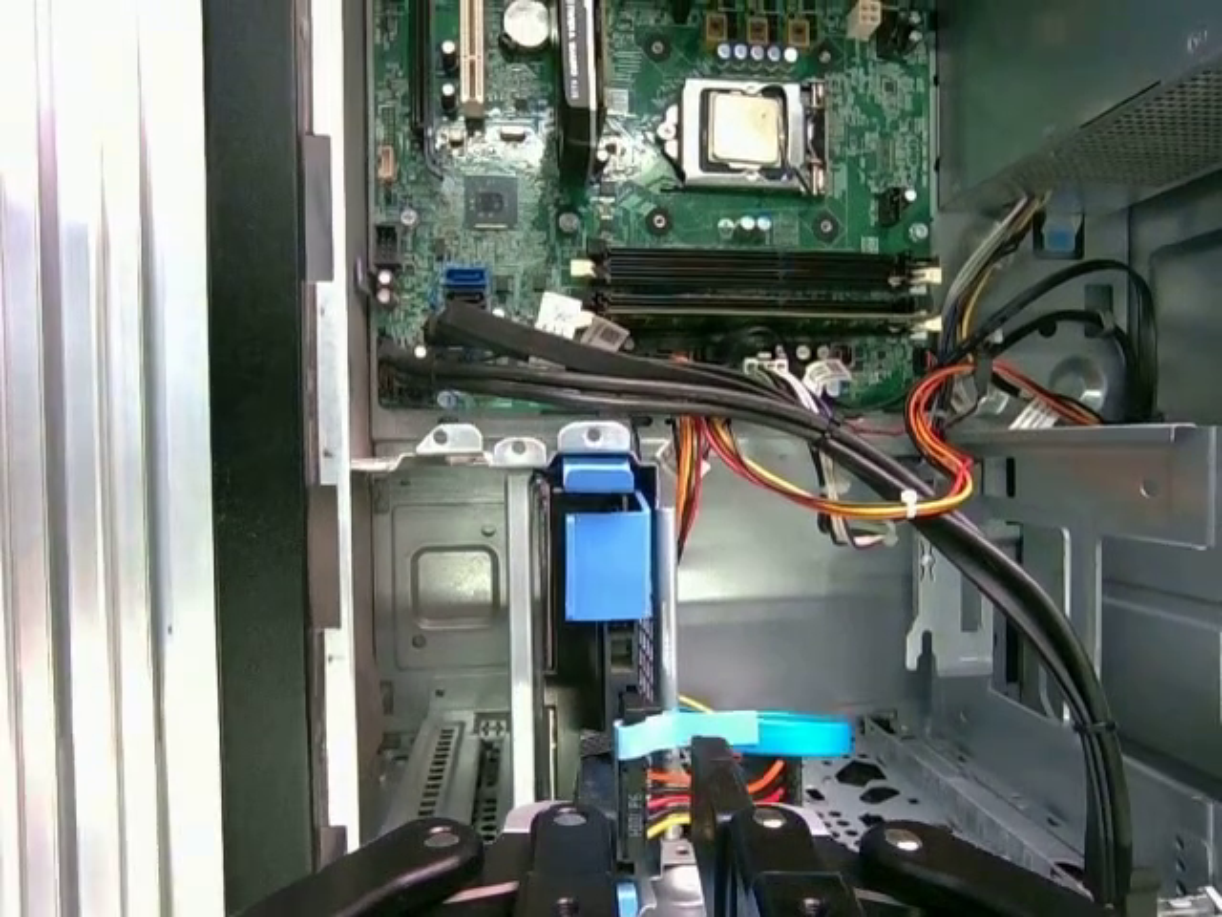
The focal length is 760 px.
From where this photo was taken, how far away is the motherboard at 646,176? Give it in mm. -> It's 325 mm away.
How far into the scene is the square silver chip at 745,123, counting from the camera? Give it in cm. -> Looks like 32.3 cm.
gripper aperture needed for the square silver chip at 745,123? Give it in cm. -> Around 3.3 cm across.
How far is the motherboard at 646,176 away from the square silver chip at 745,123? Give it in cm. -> Around 4.8 cm, point to point.
